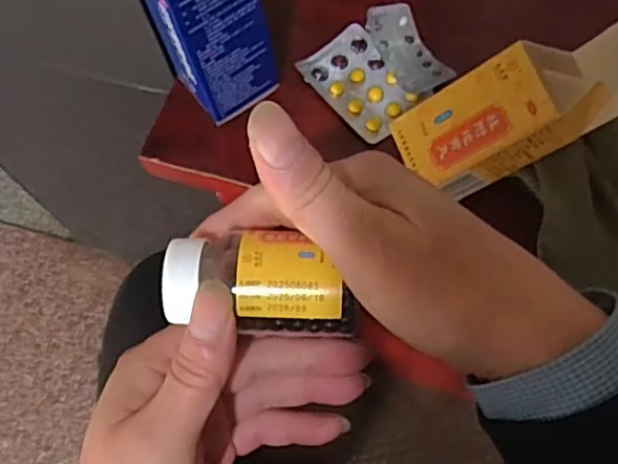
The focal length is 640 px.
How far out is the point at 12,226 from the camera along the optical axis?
1033 millimetres

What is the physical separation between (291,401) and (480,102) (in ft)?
0.569

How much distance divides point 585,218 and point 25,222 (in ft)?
3.036

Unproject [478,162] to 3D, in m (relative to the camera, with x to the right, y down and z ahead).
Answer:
(0.086, -0.035, 0.325)

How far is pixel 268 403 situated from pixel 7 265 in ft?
2.783

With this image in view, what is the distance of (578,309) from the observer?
21.1cm

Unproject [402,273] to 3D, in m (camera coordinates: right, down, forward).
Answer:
(0.030, 0.013, 0.204)

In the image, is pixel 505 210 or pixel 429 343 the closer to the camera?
pixel 429 343

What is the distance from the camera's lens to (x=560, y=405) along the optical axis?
0.207 m

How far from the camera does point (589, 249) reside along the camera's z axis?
13.33 inches

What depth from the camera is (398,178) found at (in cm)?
22.5

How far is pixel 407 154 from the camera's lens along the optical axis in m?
0.343

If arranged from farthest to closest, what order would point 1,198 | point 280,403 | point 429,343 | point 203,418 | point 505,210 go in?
1. point 1,198
2. point 505,210
3. point 280,403
4. point 203,418
5. point 429,343

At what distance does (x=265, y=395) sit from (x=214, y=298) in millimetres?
72

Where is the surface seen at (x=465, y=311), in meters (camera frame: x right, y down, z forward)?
(0.050, 0.025, 0.204)

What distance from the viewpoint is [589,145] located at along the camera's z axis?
34.5cm

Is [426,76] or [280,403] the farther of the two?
[426,76]

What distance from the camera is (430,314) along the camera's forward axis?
0.206 m

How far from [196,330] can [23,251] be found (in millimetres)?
873

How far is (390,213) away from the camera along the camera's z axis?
20.8 centimetres

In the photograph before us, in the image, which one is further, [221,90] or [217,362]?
[221,90]

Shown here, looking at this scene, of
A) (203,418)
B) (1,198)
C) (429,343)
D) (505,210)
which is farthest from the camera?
(1,198)

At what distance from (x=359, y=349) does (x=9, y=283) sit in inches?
34.04
